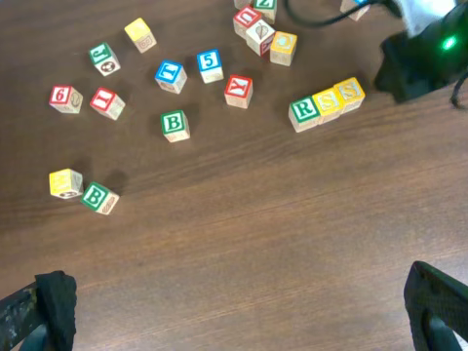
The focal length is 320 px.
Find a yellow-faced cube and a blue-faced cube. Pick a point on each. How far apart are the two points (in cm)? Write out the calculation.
Yellow-faced cube: at (66, 179), depth ~ 41.5 cm
Blue-faced cube: at (209, 58), depth ~ 43.5 cm
Offset across the image ~ 24.9 cm
Depth offset = 43.5 - 41.5 = 2.0 cm
Straight-line distance = sqrt(offset across the image**2 + depth offset**2) = sqrt(24.9**2 + 2.0**2) = 25.0 cm
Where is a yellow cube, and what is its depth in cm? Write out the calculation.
Position in the image: (350, 89)
Edges: (345, 81), (355, 108)
Span in the image = sqrt((355 - 345)**2 + (108 - 81)**2) = 29 px
Physical span ~ 3.7 cm
Distance from the camera = focal length * physical span / span in the image = 320 * 3.7 / 29 = 40.8 cm
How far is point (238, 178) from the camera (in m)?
0.418
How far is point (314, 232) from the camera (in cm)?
38.9
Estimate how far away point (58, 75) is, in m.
0.500
